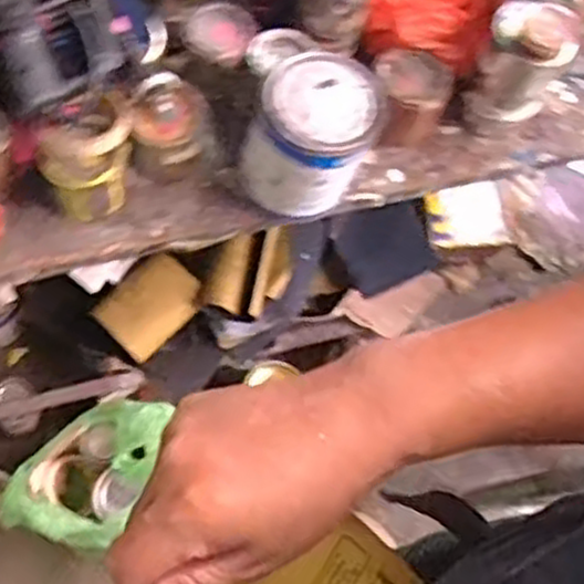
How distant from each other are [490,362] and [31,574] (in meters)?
1.251

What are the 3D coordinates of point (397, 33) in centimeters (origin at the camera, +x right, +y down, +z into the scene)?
(10.4, -25.7, 83.4)

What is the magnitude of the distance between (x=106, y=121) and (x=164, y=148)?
0.059m

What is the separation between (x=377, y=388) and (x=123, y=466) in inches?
37.11

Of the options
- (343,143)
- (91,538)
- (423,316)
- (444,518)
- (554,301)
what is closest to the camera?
(554,301)

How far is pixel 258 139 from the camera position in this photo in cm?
72.1

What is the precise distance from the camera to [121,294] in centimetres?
125.6

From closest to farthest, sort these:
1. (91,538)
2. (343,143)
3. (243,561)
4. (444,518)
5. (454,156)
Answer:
1. (243,561)
2. (444,518)
3. (343,143)
4. (454,156)
5. (91,538)

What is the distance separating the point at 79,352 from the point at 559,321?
110.6 cm

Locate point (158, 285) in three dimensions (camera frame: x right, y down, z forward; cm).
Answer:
(-20.0, -1.0, 125.3)

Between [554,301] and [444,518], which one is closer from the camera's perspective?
[554,301]

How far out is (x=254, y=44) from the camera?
0.798 meters

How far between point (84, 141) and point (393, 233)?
2.682ft

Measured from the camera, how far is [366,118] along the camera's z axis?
28.42 inches

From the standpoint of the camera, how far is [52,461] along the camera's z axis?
1.351m

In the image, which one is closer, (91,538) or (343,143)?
(343,143)

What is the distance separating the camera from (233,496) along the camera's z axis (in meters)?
0.365

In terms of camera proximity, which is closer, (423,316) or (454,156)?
(454,156)

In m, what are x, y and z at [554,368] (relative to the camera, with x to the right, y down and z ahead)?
(0.118, 0.033, 0.406)

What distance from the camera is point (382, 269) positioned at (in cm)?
144.5

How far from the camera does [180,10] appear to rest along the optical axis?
2.676 ft

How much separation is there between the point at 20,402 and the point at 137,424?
7.30 inches

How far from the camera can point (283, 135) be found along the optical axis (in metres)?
0.702
